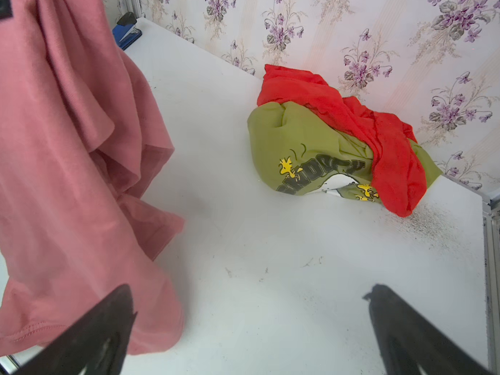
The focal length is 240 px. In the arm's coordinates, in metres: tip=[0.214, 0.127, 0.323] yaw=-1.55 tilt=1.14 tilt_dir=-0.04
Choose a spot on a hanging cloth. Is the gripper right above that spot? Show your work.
Hanging cloth: at (48, 131)
Spot straight below the gripper: (221, 345)
Error right in the picture ≈ -0.110 m
Error up in the picture ≈ 0.077 m
Picture right, in the arm's axes = (cos(yaw), sin(yaw)) = (cos(-1.55), sin(-1.55)) = (0.021, -1.000)
Picture up, in the arm's axes = (-sin(yaw), cos(yaw)) = (1.000, 0.021)
Move = error right × picture right + error up × picture up = -0.110 × (0.021, -1.000) + 0.077 × (1.000, 0.021) = (0.075, 0.112) m
Goal = tip + move = (0.214, 0.127) + (0.075, 0.112) = (0.289, 0.239) m
Distance to move = √(0.075² + 0.112²) = 0.135 m
Lined up (within 0.02 m)? 0.135 ≥ 0.02, so no
